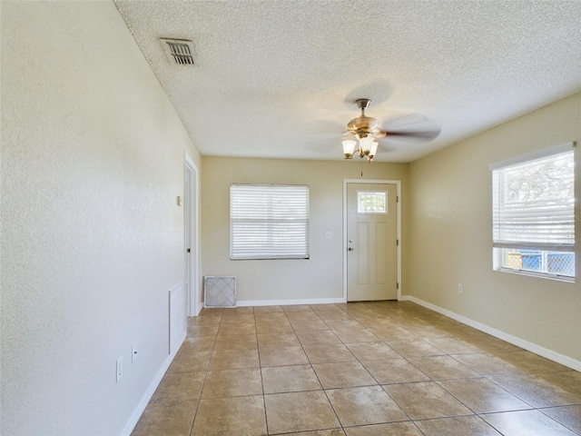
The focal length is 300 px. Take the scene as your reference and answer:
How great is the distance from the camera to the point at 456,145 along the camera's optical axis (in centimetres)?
411

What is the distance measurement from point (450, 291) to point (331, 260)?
1.82 metres

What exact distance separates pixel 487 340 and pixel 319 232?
2.68 metres

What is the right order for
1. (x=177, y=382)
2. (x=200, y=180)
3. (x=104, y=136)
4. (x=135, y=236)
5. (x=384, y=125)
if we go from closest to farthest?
(x=104, y=136) < (x=135, y=236) < (x=177, y=382) < (x=384, y=125) < (x=200, y=180)

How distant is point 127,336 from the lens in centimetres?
178

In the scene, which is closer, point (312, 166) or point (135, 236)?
point (135, 236)

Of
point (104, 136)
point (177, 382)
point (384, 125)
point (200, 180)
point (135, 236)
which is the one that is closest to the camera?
point (104, 136)

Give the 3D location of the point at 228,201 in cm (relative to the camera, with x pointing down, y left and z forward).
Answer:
(-27, 101, 484)

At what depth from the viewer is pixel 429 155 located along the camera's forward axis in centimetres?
472

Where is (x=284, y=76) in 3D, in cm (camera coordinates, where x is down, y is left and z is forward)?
(-109, 5, 230)

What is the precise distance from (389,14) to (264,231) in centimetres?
367

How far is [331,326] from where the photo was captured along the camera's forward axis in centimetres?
384

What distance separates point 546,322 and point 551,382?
0.66 metres

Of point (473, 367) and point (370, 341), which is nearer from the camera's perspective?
point (473, 367)

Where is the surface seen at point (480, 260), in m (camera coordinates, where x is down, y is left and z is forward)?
(0.52, -2.35, 3.67)

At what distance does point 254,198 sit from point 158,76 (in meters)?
2.74

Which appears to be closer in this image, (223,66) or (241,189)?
(223,66)

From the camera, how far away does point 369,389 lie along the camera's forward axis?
2.32 metres

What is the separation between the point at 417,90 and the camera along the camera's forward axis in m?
2.51

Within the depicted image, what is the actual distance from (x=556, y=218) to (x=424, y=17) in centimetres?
235

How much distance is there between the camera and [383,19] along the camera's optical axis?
1658 millimetres

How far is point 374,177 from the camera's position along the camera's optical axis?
5234 mm

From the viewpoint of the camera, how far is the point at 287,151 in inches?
177
